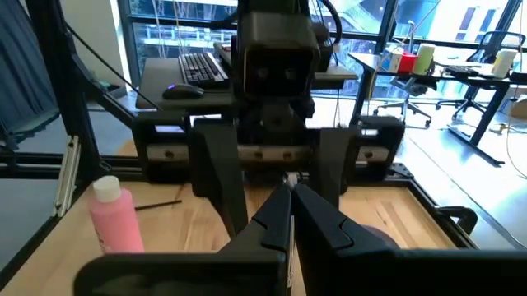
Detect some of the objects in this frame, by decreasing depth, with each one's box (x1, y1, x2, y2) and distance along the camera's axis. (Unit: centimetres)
- office chair: [436, 31, 525, 120]; 339.7 cm
- office chair: [373, 21, 431, 127]; 306.9 cm
- black desk: [348, 53, 527, 166]; 226.9 cm
- black keyboard: [445, 65, 478, 76]; 217.4 cm
- red box: [398, 53, 417, 73]; 204.0 cm
- cardboard box: [381, 49, 403, 73]; 202.4 cm
- black desk: [136, 58, 358, 115]; 102.2 cm
- black keyboard: [179, 53, 229, 89]; 102.2 cm
- black computer mouse: [162, 84, 204, 100]; 84.0 cm
- pink bottle: [88, 176, 144, 253]; 32.1 cm

